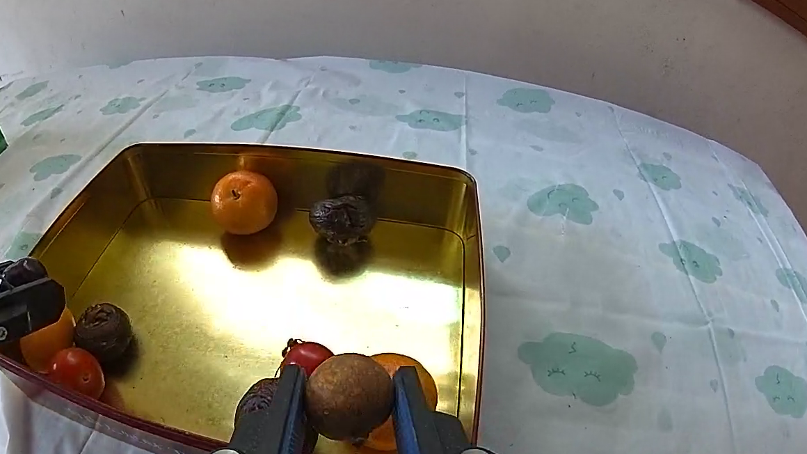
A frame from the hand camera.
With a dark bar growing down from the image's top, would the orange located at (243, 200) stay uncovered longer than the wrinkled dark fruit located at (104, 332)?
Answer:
no
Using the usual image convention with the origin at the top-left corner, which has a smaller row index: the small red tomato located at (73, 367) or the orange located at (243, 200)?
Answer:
the orange
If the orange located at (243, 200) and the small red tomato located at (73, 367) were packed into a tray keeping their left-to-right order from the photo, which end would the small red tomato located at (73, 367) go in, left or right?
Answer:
left
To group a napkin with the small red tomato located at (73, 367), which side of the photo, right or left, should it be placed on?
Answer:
left
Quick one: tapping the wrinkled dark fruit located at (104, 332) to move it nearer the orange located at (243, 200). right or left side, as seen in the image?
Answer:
left
